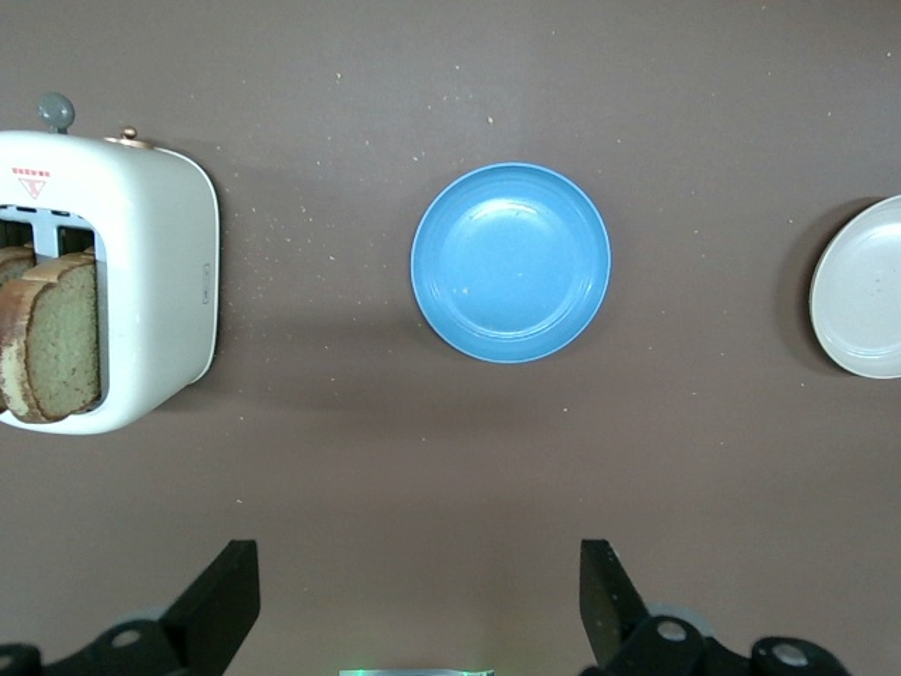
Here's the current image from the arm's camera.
1. Is the white toaster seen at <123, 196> or the blue plate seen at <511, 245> nearer my end effector?
The white toaster
2. sideways offset the slice seen at <48, 309> vs gripper
Report lengths in centimeters.
24.9 cm left
3. Forward distance along the gripper's pointing direction, fingertips to the slice seen at <48, 309>? Report lengths in centimeters.
Approx. 18.6 cm
4. In camera terms, does the TCP go up or down to point at the slice seen at <48, 309>?
Up
